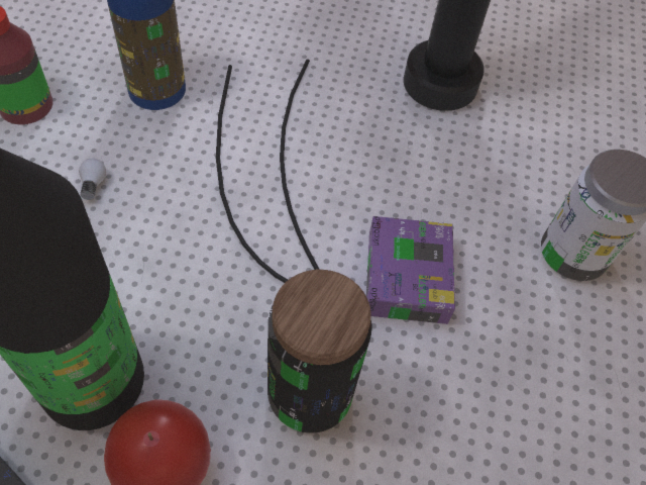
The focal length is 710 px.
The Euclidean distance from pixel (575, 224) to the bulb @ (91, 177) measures 44.6 centimeters.
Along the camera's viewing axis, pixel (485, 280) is 66.5 centimeters out.
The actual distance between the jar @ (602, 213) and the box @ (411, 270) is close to 16.2 centimeters.
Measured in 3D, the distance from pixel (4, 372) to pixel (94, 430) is 9.6 centimeters.
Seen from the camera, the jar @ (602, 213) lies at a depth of 58.6 centimeters.
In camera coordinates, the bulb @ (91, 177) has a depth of 67.2 centimeters.
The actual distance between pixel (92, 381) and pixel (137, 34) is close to 34.2 centimeters.
